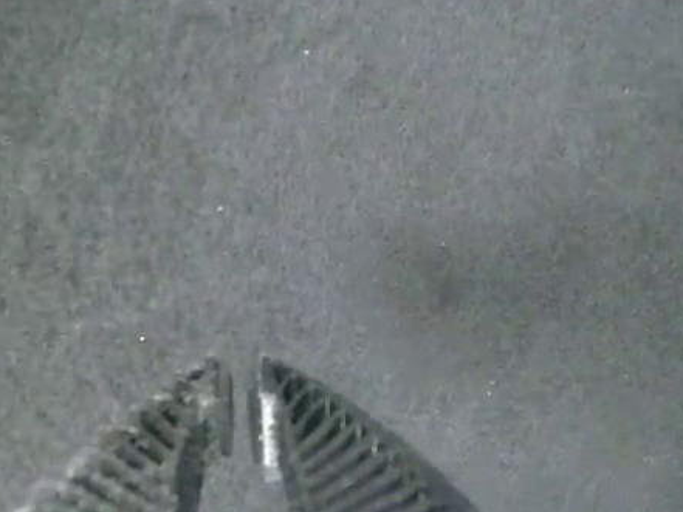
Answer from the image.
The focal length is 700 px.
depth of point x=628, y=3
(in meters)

Roughly 0.176 m

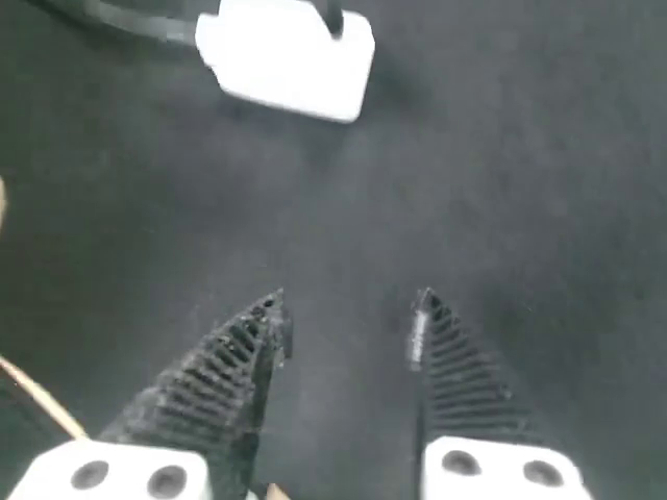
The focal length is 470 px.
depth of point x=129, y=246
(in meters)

Roughly 0.182 m

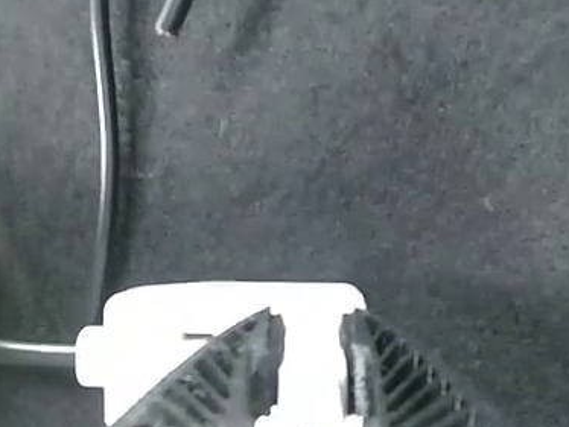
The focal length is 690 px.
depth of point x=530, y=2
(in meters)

Roughly 0.126 m

